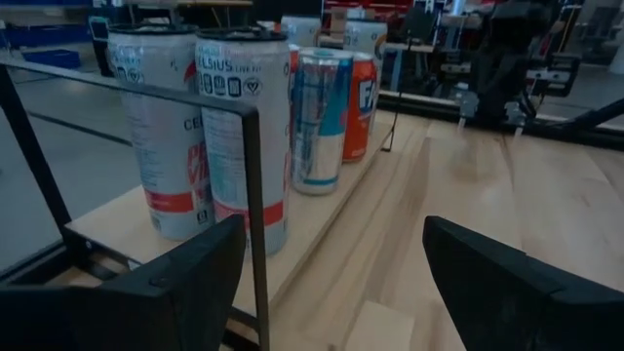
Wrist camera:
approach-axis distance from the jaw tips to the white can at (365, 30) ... 13.6 in.
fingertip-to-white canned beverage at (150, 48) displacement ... Left 4.1 in, up 2.5 in and forward 3.8 in.
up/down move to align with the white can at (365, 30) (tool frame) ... Up 3.8 in.
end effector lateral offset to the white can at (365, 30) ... Right 2.1 in.
